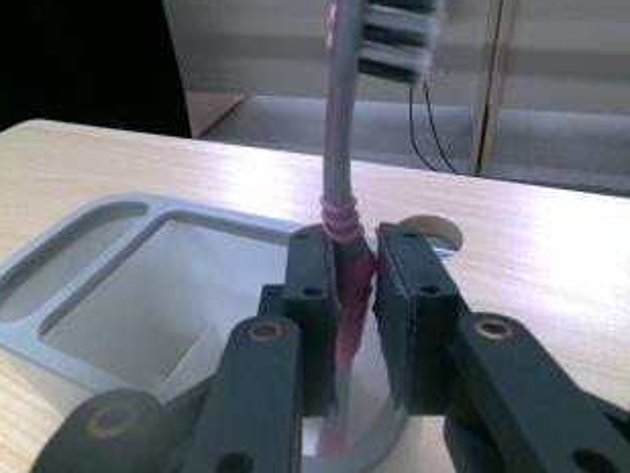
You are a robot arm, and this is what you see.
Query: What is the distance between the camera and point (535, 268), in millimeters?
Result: Maybe 287mm.
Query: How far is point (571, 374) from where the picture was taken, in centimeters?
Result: Roughly 22.9cm.
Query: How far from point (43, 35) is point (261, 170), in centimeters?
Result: Approximately 114.3cm.
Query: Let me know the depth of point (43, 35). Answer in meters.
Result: Maybe 1.189m.
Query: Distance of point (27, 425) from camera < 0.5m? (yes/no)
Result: Yes.
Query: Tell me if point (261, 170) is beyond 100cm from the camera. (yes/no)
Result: No.
